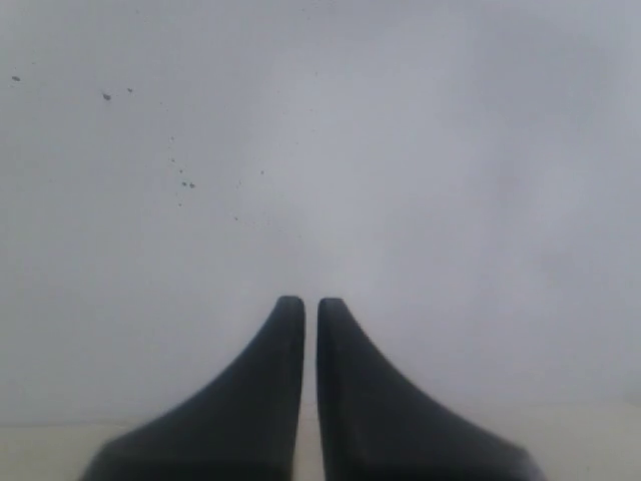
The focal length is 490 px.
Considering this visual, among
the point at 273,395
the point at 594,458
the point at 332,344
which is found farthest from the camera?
the point at 594,458

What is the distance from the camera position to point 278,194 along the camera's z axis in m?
0.60

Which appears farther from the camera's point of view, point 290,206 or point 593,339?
point 593,339

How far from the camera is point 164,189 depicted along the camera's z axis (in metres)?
0.57

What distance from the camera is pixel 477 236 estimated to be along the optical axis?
2.236 feet

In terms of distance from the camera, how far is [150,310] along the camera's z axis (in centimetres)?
59.7

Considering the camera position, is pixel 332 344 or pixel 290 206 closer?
pixel 332 344

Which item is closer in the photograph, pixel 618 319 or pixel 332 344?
pixel 332 344

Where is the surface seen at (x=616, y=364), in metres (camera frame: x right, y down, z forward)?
(0.490, 0.240, 0.819)

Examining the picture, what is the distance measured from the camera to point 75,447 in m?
0.57

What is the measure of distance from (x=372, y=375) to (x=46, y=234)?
22.01 inches

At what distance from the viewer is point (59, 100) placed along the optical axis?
519 mm

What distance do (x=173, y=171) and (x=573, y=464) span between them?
653 mm

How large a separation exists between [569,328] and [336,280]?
394 mm

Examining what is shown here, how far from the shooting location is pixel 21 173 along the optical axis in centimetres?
52.7

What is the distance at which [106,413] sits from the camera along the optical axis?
614 mm

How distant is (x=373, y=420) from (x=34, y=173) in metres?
0.56

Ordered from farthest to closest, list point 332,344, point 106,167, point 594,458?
point 594,458 > point 106,167 > point 332,344

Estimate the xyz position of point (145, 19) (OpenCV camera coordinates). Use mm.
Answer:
(-180, -207, 518)

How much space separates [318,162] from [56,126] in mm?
289

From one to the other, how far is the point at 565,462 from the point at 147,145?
683 millimetres

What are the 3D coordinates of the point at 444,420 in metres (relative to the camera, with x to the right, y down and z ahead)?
(0.017, 0.027, 0.068)

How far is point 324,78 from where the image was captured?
580 mm
